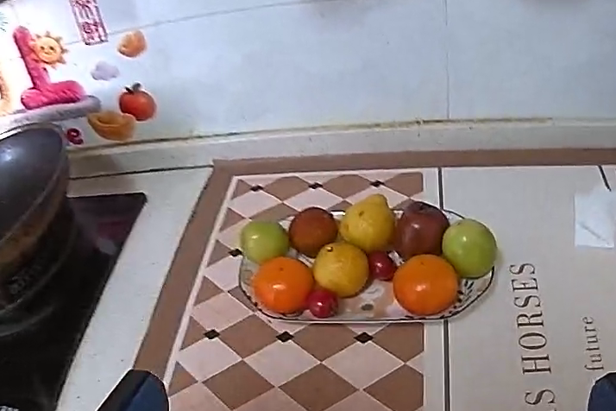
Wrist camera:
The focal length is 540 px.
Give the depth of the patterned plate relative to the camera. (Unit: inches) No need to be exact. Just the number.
22
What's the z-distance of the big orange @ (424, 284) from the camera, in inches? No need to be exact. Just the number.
20
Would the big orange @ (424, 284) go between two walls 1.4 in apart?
no
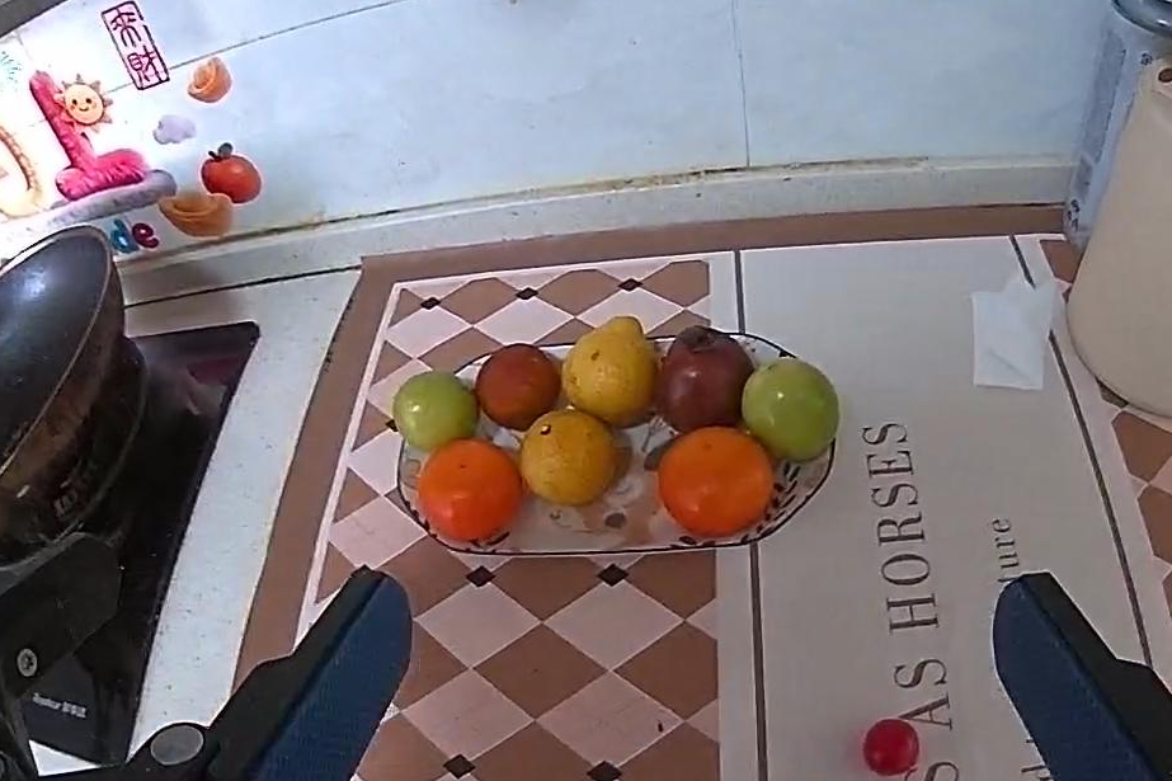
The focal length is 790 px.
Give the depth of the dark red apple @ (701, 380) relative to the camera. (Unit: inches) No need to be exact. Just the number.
18
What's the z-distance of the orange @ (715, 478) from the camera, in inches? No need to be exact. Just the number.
17
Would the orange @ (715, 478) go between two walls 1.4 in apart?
no
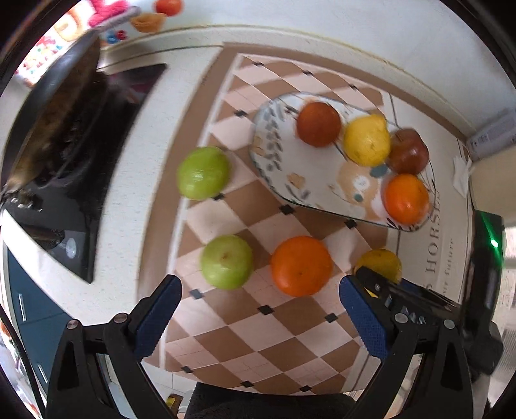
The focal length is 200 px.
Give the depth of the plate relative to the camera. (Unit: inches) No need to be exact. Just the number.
9
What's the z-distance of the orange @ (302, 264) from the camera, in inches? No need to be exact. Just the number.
7
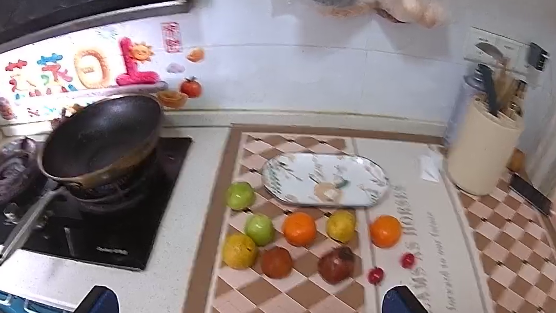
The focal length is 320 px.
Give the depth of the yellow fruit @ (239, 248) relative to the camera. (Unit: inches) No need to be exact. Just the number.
21
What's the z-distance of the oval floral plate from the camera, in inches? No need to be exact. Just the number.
28
